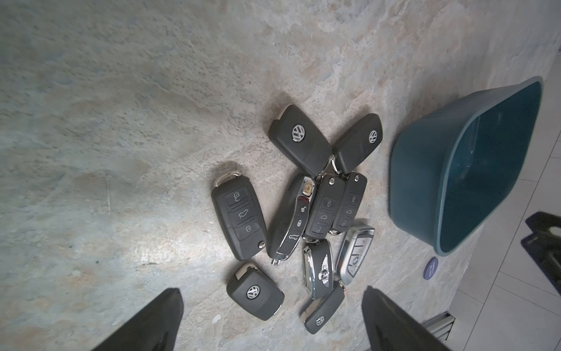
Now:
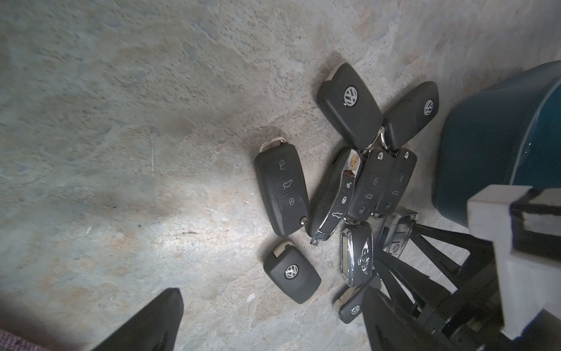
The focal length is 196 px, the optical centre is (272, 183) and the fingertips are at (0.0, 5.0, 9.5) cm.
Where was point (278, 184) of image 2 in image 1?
[234, 214]
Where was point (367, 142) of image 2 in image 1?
[318, 170]
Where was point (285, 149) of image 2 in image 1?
[239, 183]
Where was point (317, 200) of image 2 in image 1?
[275, 224]
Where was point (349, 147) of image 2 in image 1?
[303, 174]
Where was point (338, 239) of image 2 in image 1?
[300, 256]
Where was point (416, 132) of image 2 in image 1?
[363, 158]
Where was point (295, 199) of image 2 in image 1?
[252, 226]
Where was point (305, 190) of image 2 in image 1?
[262, 217]
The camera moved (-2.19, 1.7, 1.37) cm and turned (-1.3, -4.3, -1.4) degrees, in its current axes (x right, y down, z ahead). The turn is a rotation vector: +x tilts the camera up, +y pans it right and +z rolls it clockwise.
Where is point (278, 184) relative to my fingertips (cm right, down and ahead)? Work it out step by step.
In image 1: (234, 214)
Lens distortion: small
Corrected for the turn = (234, 214) rotated by (1.3, 4.3, 1.4) degrees = (248, 208)
Disparity in x = 248 - 278 = -30 px
Pixels from centre = 248 - 272 = -24 px
Depth = (focal length * move right - pixels from centre * move ahead) / disparity = (196 * (-2.19) - (-24) * 1.37) / (-30) = (-429.24 - (-32.88)) / (-30) = -396.36 / (-30) = 13.2 cm
Right of the camera = (x - centre x) * depth / focal length = (278 - 272) * 13.2 / 196 = 0.4 cm
Down from the camera = (y - centre y) * depth / focal length = (184 - 183) * 13.2 / 196 = 0.1 cm
From the fingertips = (right, down, depth) - fingertips = (0.4, 0.1, 13.2) - (0.0, 5.0, 9.5) = (0.4, -4.9, 3.7) cm
Between the fingers? no
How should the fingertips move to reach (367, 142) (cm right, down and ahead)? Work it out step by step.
In image 1: (318, 170)
Lens distortion: small
Corrected for the turn = (318, 170) rotated by (1.3, 4.3, 1.4) degrees = (334, 167)
Disparity in x = 334 - 367 = -33 px
Pixels from centre = 334 - 272 = 62 px
Depth = (focal length * move right - pixels from centre * move ahead) / disparity = (196 * (-2.19) - 62 * 1.37) / (-33) = (-429.24 - 84.94) / (-33) = -514.18 / (-33) = 15.6 cm
Right of the camera ≈ 7.5 cm
Down from the camera ≈ -3.1 cm
From the fingertips = (right, down, depth) - fingertips = (7.5, -3.1, 15.6) - (0.0, 5.0, 9.5) = (7.5, -8.1, 6.1) cm
Between the fingers? no
